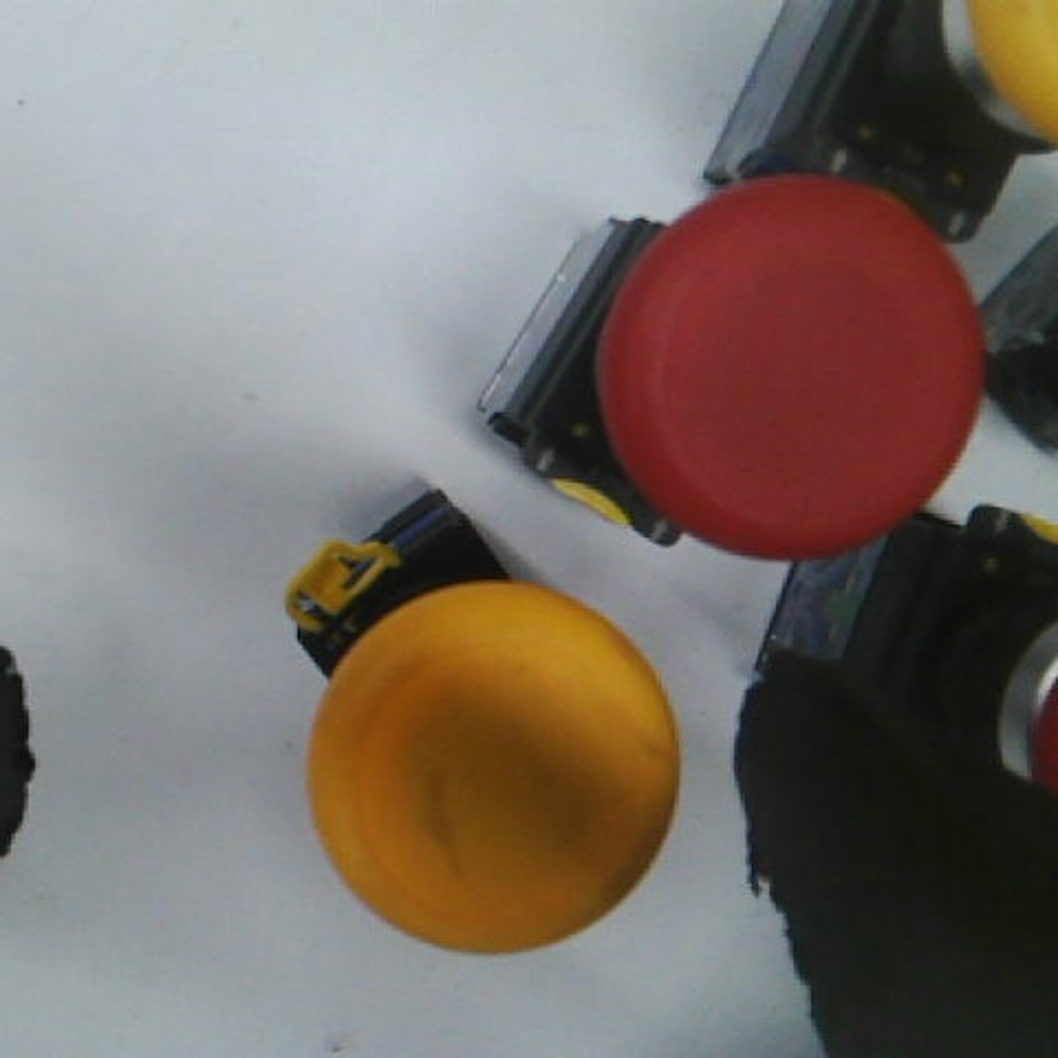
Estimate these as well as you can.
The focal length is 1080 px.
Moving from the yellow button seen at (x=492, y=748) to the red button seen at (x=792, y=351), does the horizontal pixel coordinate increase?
yes

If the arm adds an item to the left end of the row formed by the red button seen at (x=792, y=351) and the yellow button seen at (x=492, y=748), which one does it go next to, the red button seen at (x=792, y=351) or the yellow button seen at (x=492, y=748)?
the yellow button

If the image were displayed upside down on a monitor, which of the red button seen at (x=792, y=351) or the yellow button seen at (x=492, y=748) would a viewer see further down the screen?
the red button

